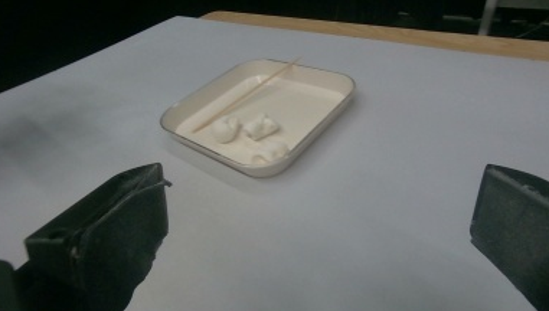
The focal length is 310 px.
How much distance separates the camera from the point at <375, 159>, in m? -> 0.238 m
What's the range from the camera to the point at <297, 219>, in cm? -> 20.8 cm
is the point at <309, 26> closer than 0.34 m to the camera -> no
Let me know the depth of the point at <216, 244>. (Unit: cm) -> 20.6 cm
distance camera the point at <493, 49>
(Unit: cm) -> 36.9 cm
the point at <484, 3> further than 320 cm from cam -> no
